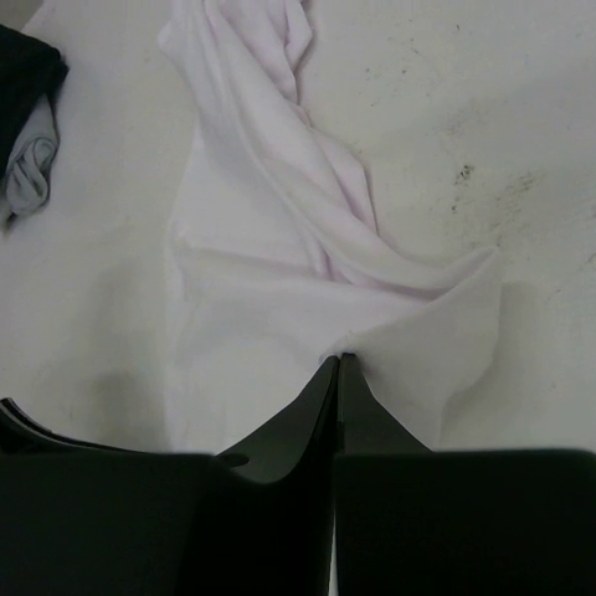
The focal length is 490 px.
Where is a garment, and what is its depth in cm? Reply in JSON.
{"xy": [20, 195], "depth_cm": 56.2}
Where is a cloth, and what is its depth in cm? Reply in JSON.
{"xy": [284, 278], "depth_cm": 29.6}
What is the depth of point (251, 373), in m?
0.325
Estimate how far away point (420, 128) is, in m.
0.261
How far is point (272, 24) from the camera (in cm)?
31.5
